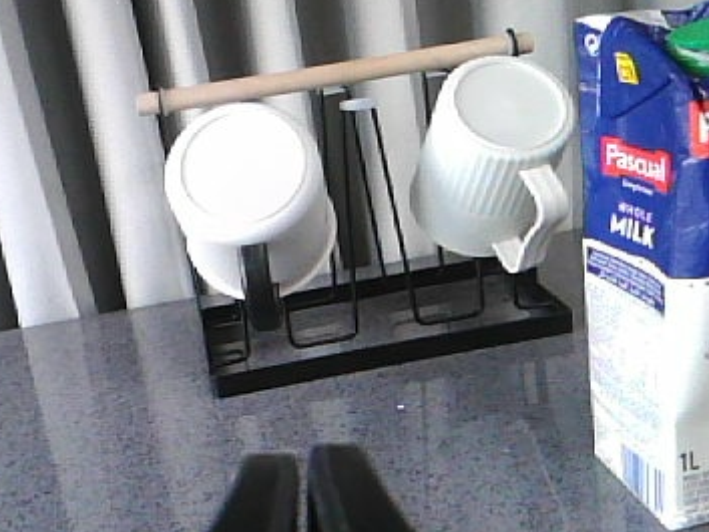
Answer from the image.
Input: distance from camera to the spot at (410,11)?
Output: ~0.717 meters
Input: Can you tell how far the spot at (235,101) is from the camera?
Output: ~0.595 meters
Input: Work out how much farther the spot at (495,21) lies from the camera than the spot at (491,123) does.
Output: ~0.204 meters
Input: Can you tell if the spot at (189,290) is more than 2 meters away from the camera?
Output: no
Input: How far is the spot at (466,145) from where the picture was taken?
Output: ~0.530 meters
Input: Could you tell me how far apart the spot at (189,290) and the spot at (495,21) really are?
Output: ~0.309 meters
